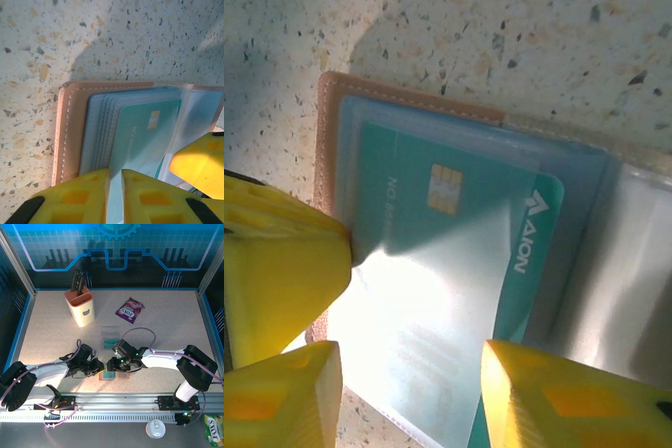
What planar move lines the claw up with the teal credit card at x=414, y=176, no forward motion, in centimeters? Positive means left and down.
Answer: [-0.1, -3.4]
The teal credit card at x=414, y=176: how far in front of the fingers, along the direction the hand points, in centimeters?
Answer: 2.5
